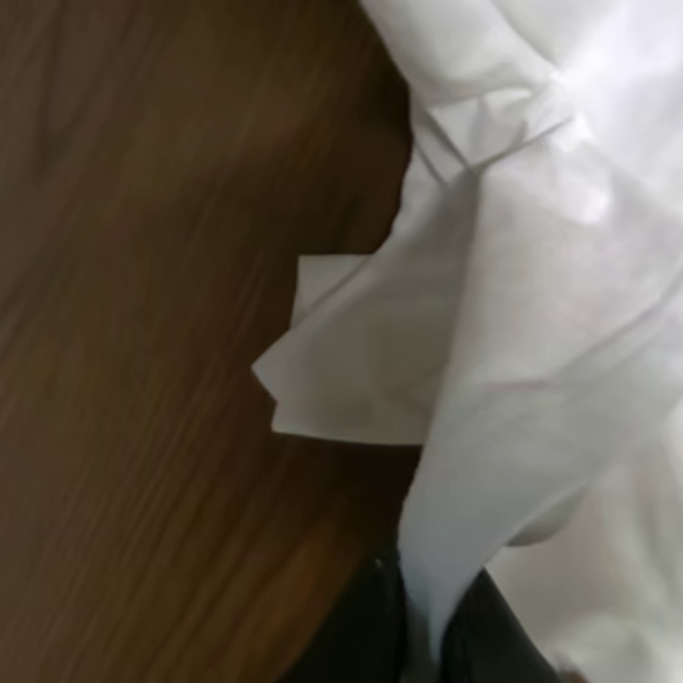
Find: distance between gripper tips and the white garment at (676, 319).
About 139 millimetres from the white garment at (676, 319).
